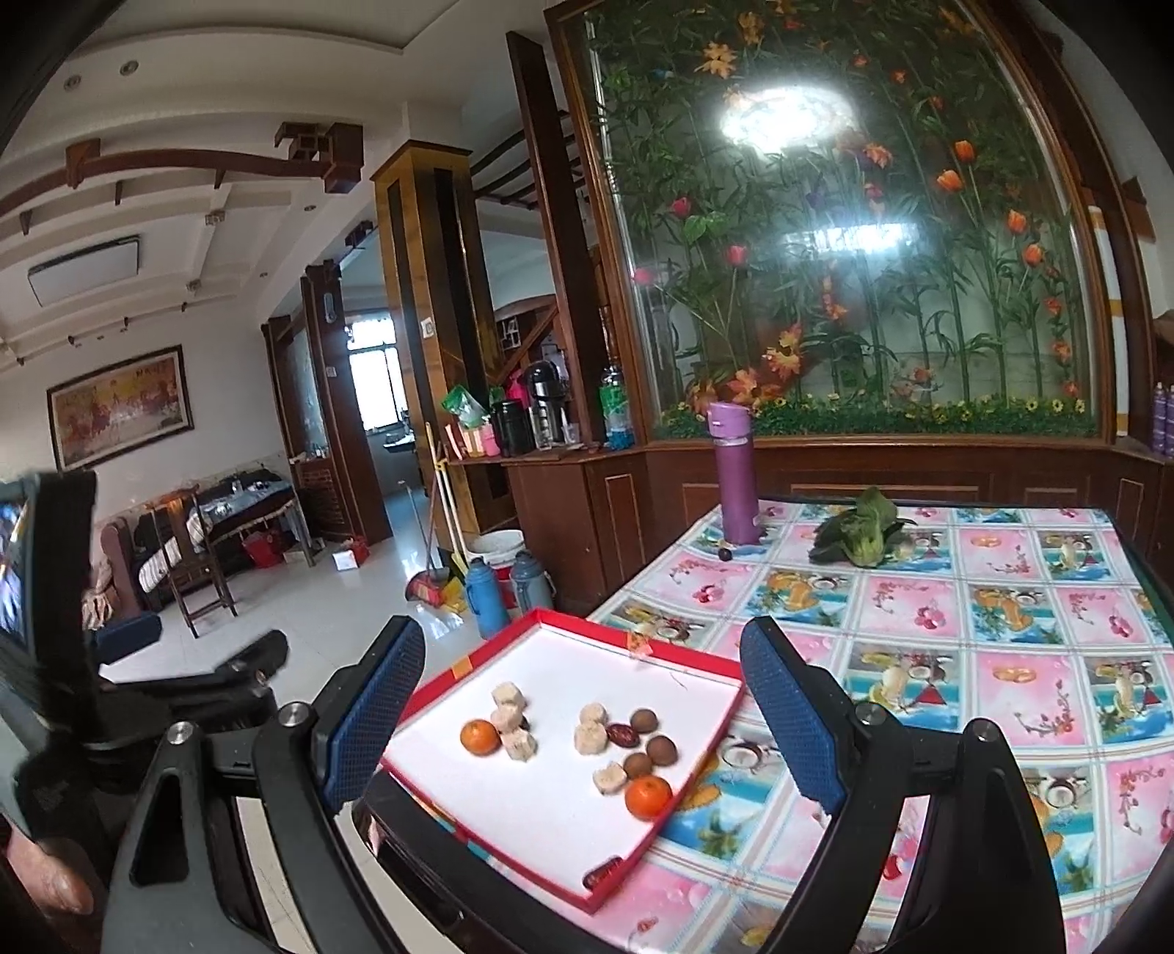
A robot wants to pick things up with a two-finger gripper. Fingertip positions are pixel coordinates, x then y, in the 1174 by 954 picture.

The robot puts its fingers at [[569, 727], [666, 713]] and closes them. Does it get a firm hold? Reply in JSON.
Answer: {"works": true}

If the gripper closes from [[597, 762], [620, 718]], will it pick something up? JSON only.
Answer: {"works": true}

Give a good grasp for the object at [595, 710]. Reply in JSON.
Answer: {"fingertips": [[599, 763], [624, 715]]}

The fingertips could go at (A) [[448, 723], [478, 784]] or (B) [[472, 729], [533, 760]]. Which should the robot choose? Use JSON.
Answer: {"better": "B", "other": "slips"}

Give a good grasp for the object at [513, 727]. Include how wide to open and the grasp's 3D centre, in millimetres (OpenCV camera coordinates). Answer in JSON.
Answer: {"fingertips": [[452, 746], [546, 740]], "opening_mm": 85, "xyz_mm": [-72, 212, 342]}

